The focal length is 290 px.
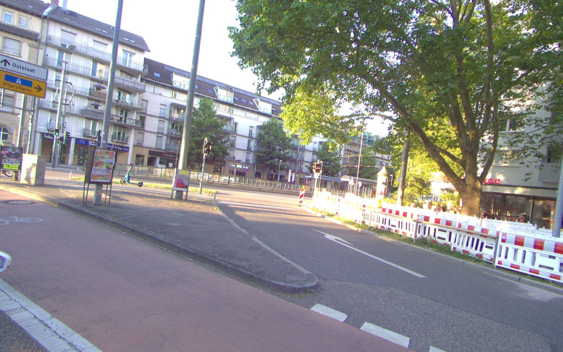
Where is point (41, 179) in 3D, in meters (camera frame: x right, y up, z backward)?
(-8.65, 0.14, -10.39)

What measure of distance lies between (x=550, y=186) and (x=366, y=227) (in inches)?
744

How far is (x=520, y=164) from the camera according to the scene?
66.3 ft

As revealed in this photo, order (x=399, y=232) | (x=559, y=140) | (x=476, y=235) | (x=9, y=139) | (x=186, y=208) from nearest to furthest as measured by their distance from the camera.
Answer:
(x=476, y=235), (x=186, y=208), (x=399, y=232), (x=559, y=140), (x=9, y=139)

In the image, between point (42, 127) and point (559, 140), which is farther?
point (42, 127)

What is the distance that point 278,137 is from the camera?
58.5m

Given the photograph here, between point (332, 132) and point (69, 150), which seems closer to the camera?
point (332, 132)

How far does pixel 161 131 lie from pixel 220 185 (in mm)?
27053

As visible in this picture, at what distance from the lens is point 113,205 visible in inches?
330

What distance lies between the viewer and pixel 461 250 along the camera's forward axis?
8.93 metres

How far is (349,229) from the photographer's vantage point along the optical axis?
39.9 feet

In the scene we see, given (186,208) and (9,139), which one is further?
(9,139)

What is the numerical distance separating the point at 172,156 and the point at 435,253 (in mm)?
51334

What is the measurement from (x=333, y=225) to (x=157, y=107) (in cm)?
4804

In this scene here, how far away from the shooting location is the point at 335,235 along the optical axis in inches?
390

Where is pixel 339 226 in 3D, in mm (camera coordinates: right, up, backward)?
(2436, -1780, -12483)

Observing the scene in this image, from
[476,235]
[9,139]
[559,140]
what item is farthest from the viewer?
[9,139]

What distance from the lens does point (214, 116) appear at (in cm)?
5073

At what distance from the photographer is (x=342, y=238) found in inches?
376

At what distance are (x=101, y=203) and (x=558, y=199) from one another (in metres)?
28.8

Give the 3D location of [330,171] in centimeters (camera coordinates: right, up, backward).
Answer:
(1107, 268, -6716)

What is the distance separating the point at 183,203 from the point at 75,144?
145 feet

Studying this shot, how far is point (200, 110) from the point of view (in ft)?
164
